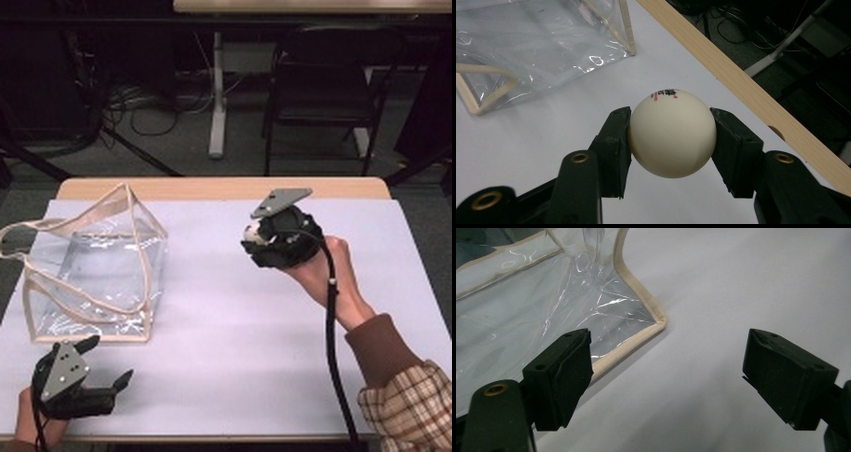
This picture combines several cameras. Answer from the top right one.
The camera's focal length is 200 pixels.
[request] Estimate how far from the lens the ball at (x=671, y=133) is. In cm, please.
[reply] 7.7 cm.
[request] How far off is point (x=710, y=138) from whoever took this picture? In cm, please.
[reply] 8.2 cm.
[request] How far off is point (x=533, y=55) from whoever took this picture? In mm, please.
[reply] 315 mm.
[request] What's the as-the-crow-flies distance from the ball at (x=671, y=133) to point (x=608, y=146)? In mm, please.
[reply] 24 mm.
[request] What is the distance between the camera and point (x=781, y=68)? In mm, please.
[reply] 1479 mm.
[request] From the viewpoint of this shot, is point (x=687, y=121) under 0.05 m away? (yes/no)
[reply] No.
